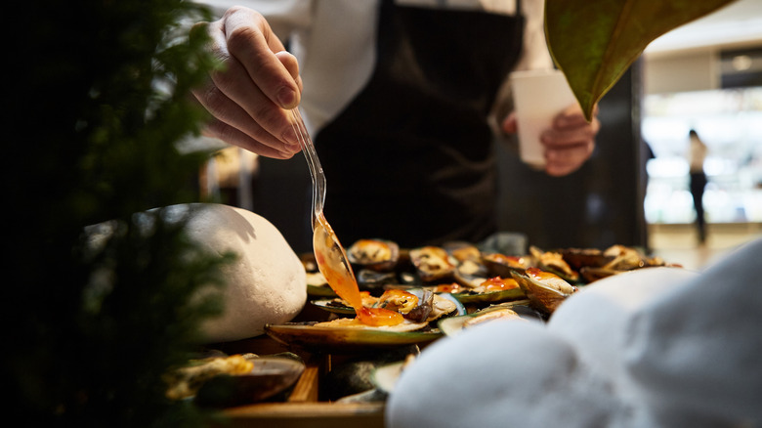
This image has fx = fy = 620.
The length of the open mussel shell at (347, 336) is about 3.7 inches.
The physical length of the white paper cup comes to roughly 3.5 inches.
